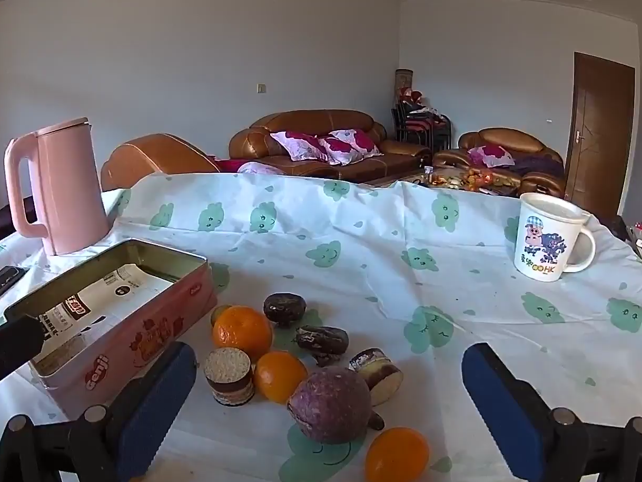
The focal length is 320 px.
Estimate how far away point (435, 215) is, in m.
0.47
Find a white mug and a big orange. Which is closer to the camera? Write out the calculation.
White mug: at (550, 228), depth ~ 32.7 cm
Big orange: at (243, 327), depth ~ 23.8 cm
Depths: 23.8 < 32.7
Answer: big orange
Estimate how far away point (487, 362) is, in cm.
8.4
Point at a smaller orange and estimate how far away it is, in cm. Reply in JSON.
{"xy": [278, 373], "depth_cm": 20.5}
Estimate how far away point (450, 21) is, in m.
3.50
